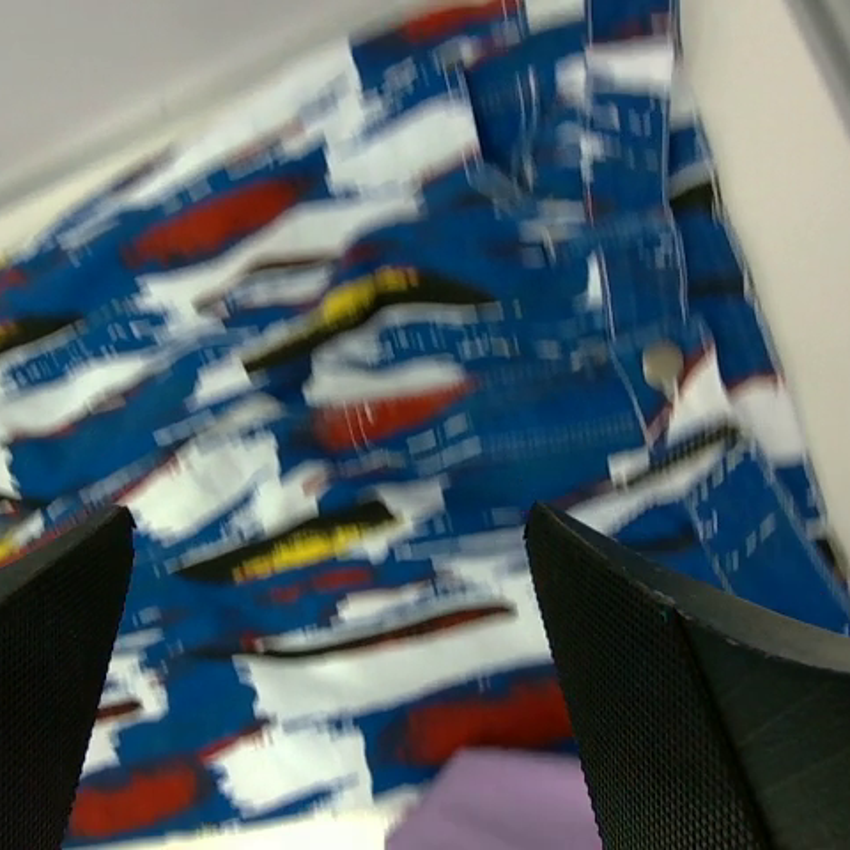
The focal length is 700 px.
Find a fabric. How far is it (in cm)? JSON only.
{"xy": [360, 326], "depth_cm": 35.3}
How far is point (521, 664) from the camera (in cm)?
31.8
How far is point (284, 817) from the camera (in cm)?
35.4
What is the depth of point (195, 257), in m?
0.405
